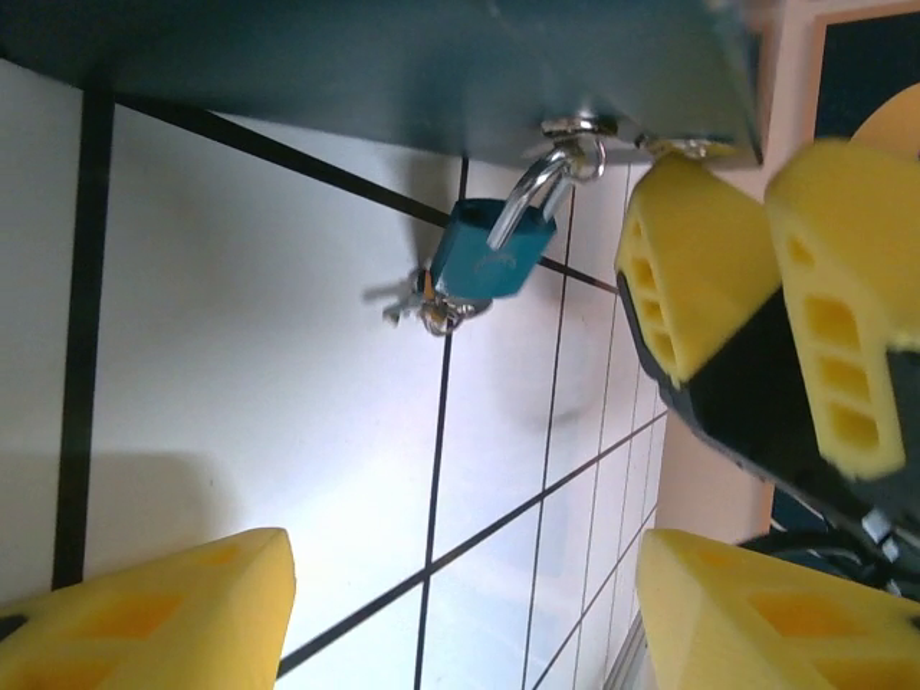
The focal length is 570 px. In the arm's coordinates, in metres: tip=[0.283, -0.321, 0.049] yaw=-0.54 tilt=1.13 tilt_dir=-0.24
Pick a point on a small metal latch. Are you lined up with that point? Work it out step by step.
Small metal latch: at (582, 144)
Spot straight below the gripper: (285, 505)
Error right in the picture: about 0.039 m
Error up in the picture: about 0.070 m
Picture right, in the arm's axes = (cos(yaw), sin(yaw)) = (cos(-0.54), sin(-0.54)) = (0.858, -0.514)
Picture up, in the arm's axes = (-sin(yaw), cos(yaw)) = (0.514, 0.858)
Move = error right * picture right + error up * picture up = 0.039 * (0.858, -0.514) + 0.070 * (0.514, 0.858) = (0.069, 0.040) m
Goal = tip + move = (0.283, -0.321) + (0.069, 0.040) = (0.352, -0.281) m
Distance to move = sqrt(0.069^2 + 0.040^2) = 0.080 m
Lined up (within 0.02 m)? 0.080 >= 0.02, so no
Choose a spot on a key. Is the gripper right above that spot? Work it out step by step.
Key: at (424, 305)
Spot straight below the gripper: (285, 505)
Error right in the picture: about 0.049 m
Error up in the picture: about 0.035 m
Picture right, in the arm's axes = (cos(yaw), sin(yaw)) = (cos(-0.54), sin(-0.54)) = (0.858, -0.514)
Picture up, in the arm's axes = (-sin(yaw), cos(yaw)) = (0.514, 0.858)
Move = error right * picture right + error up * picture up = 0.049 * (0.858, -0.514) + 0.035 * (0.514, 0.858) = (0.060, 0.005) m
Goal = tip + move = (0.283, -0.321) + (0.060, 0.005) = (0.343, -0.316) m
Distance to move = sqrt(0.060^2 + 0.005^2) = 0.060 m
Lined up (within 0.02 m)? 0.060 >= 0.02, so no
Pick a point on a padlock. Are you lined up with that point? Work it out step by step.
Padlock: at (488, 258)
Spot straight below the gripper: (285, 505)
Error right in the picture: about 0.049 m
Error up in the picture: about 0.047 m
Picture right, in the arm's axes = (cos(yaw), sin(yaw)) = (cos(-0.54), sin(-0.54)) = (0.858, -0.514)
Picture up, in the arm's axes = (-sin(yaw), cos(yaw)) = (0.514, 0.858)
Move = error right * picture right + error up * picture up = 0.049 * (0.858, -0.514) + 0.047 * (0.514, 0.858) = (0.066, 0.015) m
Goal = tip + move = (0.283, -0.321) + (0.066, 0.015) = (0.349, -0.306) m
Distance to move = sqrt(0.066^2 + 0.015^2) = 0.068 m
Lined up (within 0.02 m)? 0.068 >= 0.02, so no
